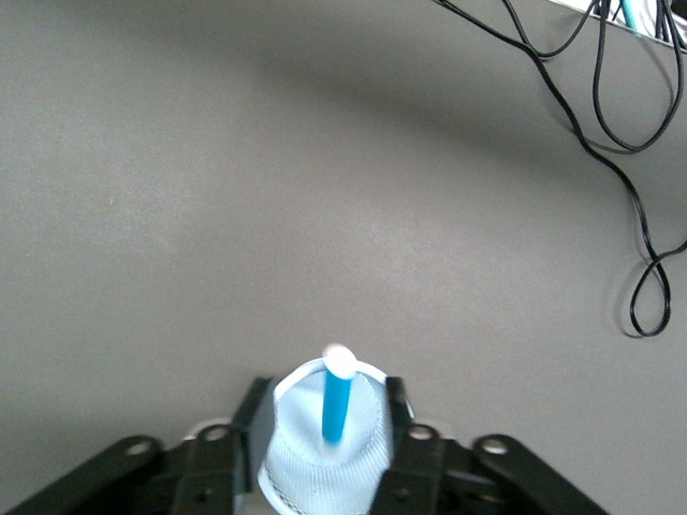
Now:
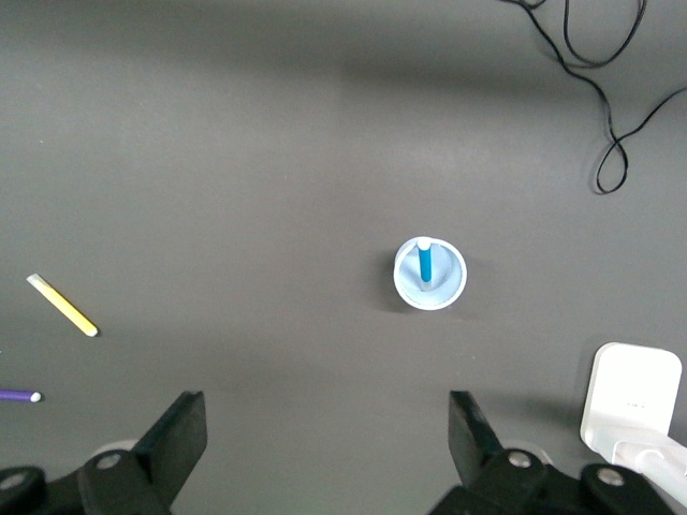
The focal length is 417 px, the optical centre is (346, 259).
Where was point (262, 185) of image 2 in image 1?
[64, 206]
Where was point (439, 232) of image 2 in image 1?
[370, 356]
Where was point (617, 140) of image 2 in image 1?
[656, 258]
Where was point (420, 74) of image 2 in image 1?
[377, 100]
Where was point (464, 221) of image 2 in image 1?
[415, 343]
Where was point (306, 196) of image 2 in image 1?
[141, 244]
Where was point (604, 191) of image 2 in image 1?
[642, 333]
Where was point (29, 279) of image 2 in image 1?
out of view
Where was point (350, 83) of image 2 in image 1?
[267, 84]
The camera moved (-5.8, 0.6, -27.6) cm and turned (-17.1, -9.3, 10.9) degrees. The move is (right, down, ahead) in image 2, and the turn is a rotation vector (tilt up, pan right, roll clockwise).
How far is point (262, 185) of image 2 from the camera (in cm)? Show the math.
Same point in image 1: (64, 206)
Lens distortion: small
Corrected for the turn = (64, 206) rotated by (17.1, 9.3, -10.9) degrees = (123, 131)
Parallax in x = 123 - 262 = -139 px
Pixels from centre = 123 - 346 = -223 px
Depth = (focal length * move right - pixels from centre * move ahead) / parallax = (417 * (-5.8) - (-223) * (-27.6)) / (-139) = (-2418.6 - 6154.8) / (-139) = -8573.4 / (-139) = 61.7 cm
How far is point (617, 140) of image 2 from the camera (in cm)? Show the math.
Same point in image 1: (656, 258)
Lens distortion: small
Corrected for the turn = (656, 258) rotated by (17.1, 9.3, -10.9) degrees = (787, 37)
Parallax in x = 787 - 617 = 170 px
Pixels from centre = 787 - 346 = 441 px
Depth = (focal length * move right - pixels from centre * move ahead) / parallax = (417 * (-5.8) - 441 * (-27.6)) / 170 = (-2418.6 - (-12171.6)) / 170 = 9753 / 170 = 57.4 cm
